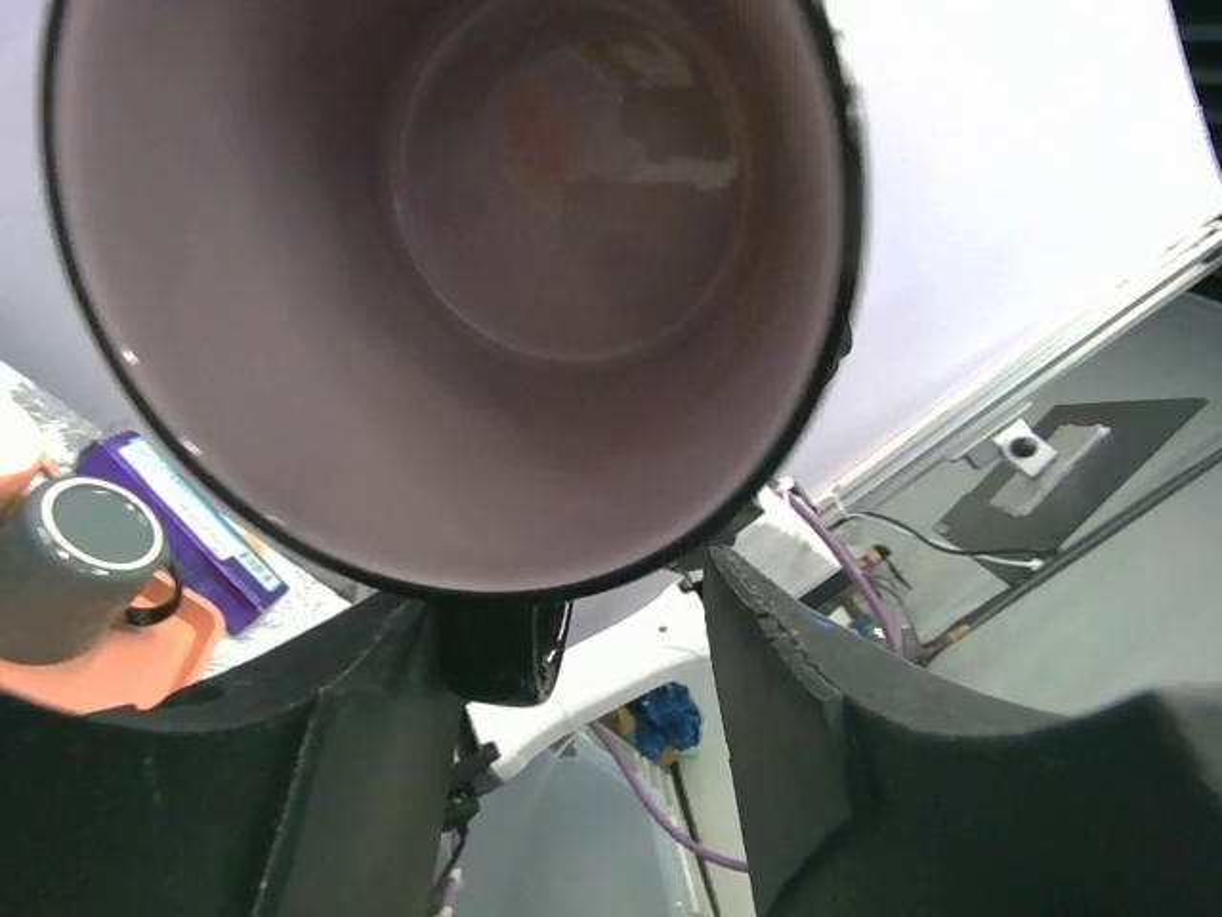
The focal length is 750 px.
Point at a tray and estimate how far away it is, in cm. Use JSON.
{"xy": [138, 667], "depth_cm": 51.6}
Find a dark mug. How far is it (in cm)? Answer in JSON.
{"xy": [83, 543], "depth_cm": 43.8}
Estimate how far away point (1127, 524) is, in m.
2.744
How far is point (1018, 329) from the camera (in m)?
0.782
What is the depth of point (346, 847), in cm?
7.2
